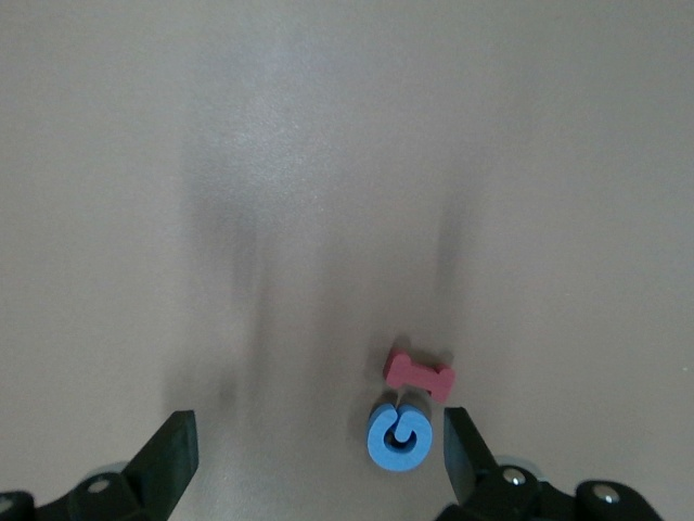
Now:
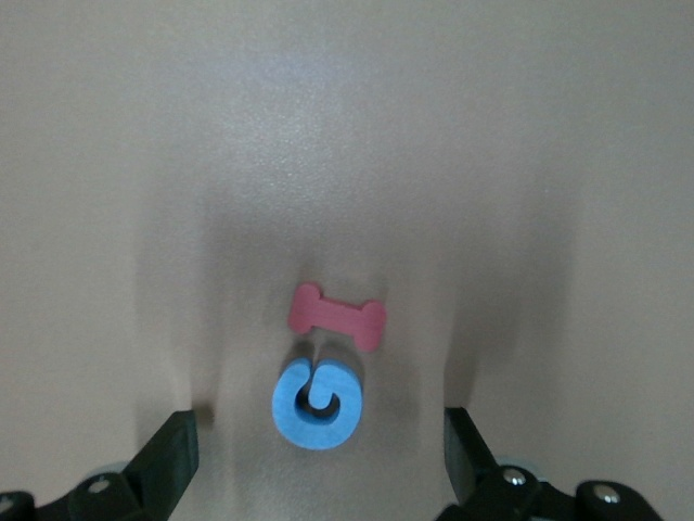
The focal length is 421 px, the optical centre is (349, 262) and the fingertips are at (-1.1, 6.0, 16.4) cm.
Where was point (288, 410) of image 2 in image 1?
[379, 442]
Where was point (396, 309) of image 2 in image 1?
[464, 375]
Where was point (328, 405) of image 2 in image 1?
[408, 439]
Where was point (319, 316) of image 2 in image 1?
[408, 376]
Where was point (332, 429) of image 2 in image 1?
[409, 456]
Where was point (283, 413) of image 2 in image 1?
[375, 444]
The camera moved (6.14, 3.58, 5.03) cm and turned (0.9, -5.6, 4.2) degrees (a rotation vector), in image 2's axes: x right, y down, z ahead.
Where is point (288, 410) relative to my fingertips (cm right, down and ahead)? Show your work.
Same point in image 1: (379, 442)
Lens distortion: small
Without the rotation = (379, 442) rotated by (-0.9, 5.6, -4.2) degrees = (435, 448)
Parallax in x = 435 - 288 = 147 px
Pixels from centre = 435 - 349 = 86 px
Depth = (focal length * move right - pixels from centre * move ahead) / parallax = (421 * 6.14 - 86 * 5.03) / 147 = (2584.94 - 432.58) / 147 = 2152.36 / 147 = 14.6 cm
Right of the camera = (x - centre x) * depth / focal length = (288 - 349) * 14.6 / 421 = -2.1 cm
Down from the camera = (y - centre y) * depth / focal length = (410 - 262) * 14.6 / 421 = 5.1 cm
From the fingertips = (right, down, depth) - fingertips = (-2.1, 5.1, 14.6) - (-1.1, 6.0, 16.4) = (-1.0, -0.9, -1.8) cm
Would closing now pinch that exact spot? maybe
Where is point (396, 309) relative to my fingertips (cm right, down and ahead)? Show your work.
Same point in image 1: (464, 375)
Lens distortion: small
Without the rotation = (464, 375) rotated by (-0.9, 5.6, -4.2) degrees = (519, 375)
Parallax in x = 519 - 396 = 123 px
Pixels from centre = 519 - 349 = 170 px
Depth = (focal length * move right - pixels from centre * move ahead) / parallax = (421 * 6.14 - 170 * 5.03) / 123 = (2584.94 - 855.1) / 123 = 1729.84 / 123 = 14.1 cm
Right of the camera = (x - centre x) * depth / focal length = (396 - 349) * 14.1 / 421 = 1.6 cm
Down from the camera = (y - centre y) * depth / focal length = (309 - 262) * 14.1 / 421 = 1.6 cm
From the fingertips = (right, down, depth) - fingertips = (1.6, 1.6, 14.1) - (-1.1, 6.0, 16.4) = (2.7, -4.4, -2.3) cm
Would closing now pinch that exact spot? no
